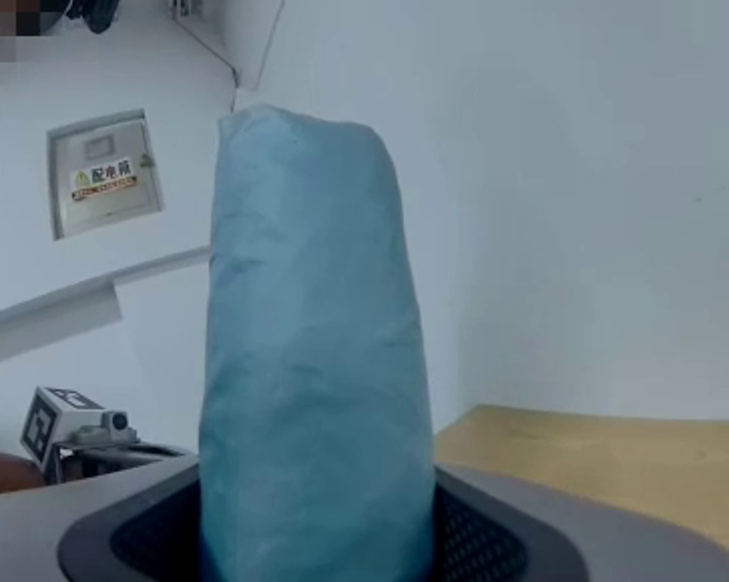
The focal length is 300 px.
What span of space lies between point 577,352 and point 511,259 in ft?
0.661

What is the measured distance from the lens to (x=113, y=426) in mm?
238

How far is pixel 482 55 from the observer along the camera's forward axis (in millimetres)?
453

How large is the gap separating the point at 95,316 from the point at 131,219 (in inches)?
16.11

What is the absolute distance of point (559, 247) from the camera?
0.467 metres

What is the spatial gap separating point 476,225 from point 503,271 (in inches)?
4.02

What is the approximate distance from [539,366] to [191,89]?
5.657 ft

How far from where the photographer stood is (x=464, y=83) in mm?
501

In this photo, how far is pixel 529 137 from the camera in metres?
0.450

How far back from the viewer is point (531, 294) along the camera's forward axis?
1.742 feet

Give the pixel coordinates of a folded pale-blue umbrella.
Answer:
[304,404]

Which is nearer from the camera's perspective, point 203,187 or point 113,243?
point 113,243

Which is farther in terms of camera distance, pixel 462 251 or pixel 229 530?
pixel 462 251

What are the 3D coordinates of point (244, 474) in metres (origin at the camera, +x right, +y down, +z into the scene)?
(-0.025, 0.040, 0.055)

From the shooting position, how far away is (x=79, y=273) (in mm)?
838

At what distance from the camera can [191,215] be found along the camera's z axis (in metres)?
1.091

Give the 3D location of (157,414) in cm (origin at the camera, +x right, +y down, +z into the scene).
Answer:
(-78.0, 46.6, 93.8)

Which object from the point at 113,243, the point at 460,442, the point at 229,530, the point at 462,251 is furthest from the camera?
the point at 113,243
